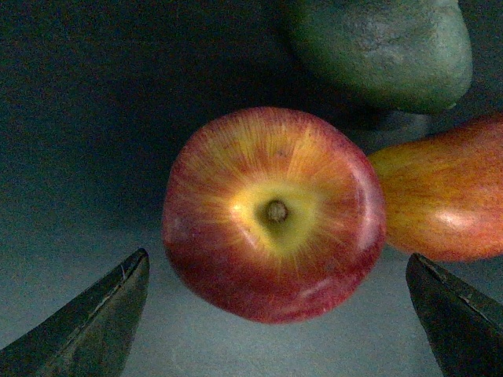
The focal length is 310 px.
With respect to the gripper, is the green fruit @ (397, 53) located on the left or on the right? right
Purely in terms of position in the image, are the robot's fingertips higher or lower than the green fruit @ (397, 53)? lower
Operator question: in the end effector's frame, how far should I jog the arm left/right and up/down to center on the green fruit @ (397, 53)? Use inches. right by 1.9, up by 2.2
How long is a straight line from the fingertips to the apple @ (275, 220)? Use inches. 0.6
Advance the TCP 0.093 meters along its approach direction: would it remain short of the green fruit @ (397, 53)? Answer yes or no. no
